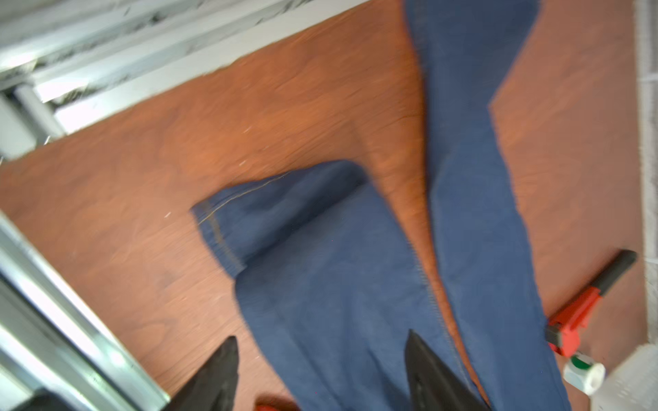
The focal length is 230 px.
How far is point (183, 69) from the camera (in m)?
0.18
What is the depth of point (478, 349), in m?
0.30
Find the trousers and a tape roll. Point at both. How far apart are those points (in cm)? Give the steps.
Trousers: at (302, 233), depth: about 19.3 cm
Tape roll: at (583, 373), depth: about 38.0 cm
Difference across the image: about 50.4 cm
Depth difference = 38.0 - 19.3 = 18.7 cm
Distance = sqrt(difference across the image^2 + depth difference^2) = sqrt(50.4^2 + 18.7^2) = 53.8 cm
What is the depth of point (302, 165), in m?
0.20
